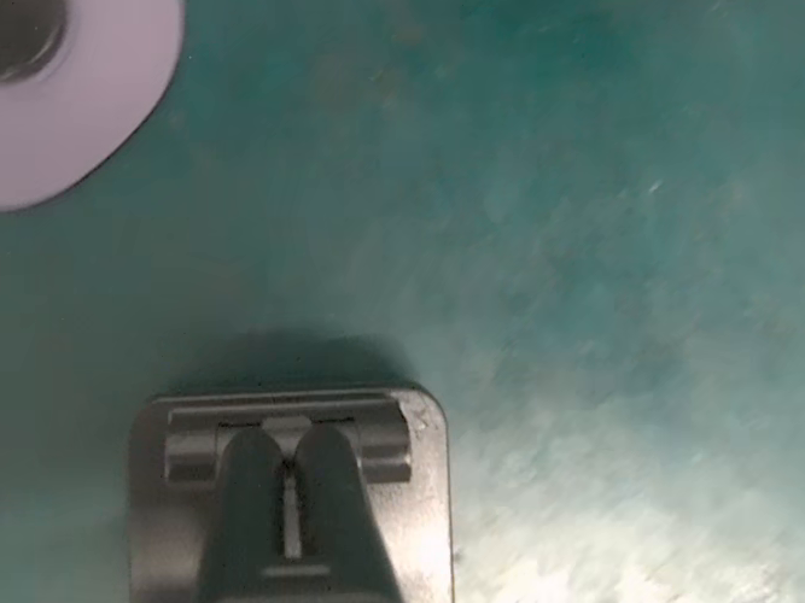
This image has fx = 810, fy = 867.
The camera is 19.7 cm above the work surface.
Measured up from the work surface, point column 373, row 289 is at 0.0 cm.
